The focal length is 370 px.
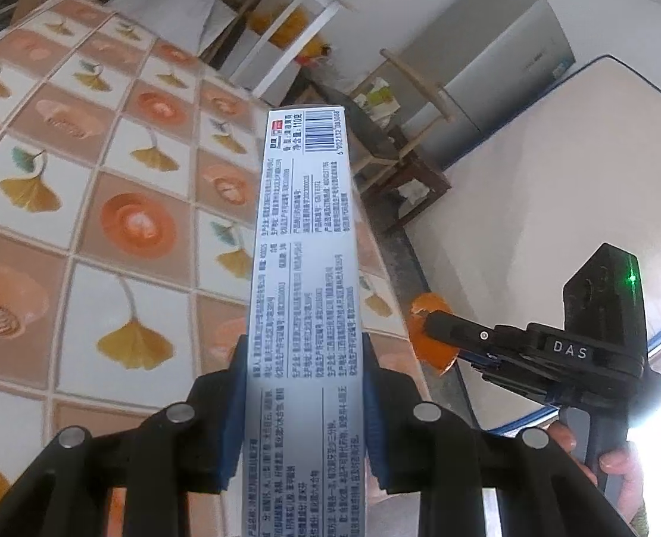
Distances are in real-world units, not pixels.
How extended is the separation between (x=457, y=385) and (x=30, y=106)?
174.4 centimetres

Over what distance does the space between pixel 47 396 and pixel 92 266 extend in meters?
0.099

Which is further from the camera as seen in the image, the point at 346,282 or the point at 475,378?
the point at 475,378

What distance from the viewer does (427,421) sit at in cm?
7.7

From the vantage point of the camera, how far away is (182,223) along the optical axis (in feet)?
0.992

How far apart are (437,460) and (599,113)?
2.222m

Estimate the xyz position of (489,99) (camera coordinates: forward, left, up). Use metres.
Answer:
(1.903, -0.978, 1.007)

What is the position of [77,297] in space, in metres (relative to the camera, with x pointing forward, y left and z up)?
(0.193, 0.160, -0.020)

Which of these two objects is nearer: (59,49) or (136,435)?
(136,435)

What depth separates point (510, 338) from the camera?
19.9 centimetres

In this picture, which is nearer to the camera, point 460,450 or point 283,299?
point 460,450

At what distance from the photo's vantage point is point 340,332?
107 millimetres

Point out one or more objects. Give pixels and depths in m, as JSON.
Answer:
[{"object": "grey cabinet", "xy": [494, 67], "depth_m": 1.725}]

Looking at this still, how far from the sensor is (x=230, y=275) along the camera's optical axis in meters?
0.309

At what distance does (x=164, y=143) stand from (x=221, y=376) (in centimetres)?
33.7

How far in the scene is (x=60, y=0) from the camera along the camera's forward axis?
0.347 m

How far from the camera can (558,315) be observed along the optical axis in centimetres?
139.2

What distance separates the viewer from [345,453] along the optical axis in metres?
0.090
